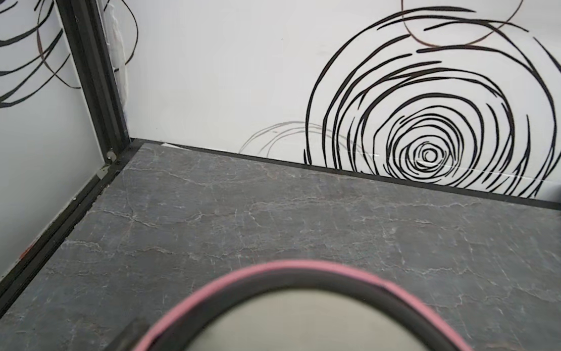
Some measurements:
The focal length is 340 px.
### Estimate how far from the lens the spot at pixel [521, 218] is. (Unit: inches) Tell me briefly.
15.6 in or so.

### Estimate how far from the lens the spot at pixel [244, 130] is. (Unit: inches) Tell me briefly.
18.4 in or so.

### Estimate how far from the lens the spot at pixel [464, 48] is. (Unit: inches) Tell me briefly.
14.3 in or so.

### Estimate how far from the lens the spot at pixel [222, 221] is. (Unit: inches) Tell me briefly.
14.6 in or so.

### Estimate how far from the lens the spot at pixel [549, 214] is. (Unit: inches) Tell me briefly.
15.8 in or so.

